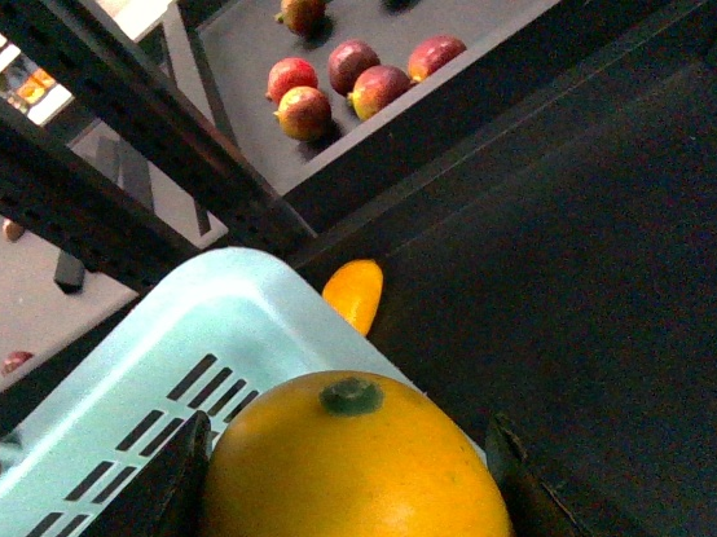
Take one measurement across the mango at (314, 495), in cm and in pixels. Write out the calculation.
Actual span ≈ 4.6 cm
Edge pixels: (205, 495), (500, 495)
Apparent span = 500 − 205 = 295 px
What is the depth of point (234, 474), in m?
0.079
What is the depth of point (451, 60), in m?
0.631
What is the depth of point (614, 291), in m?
0.479
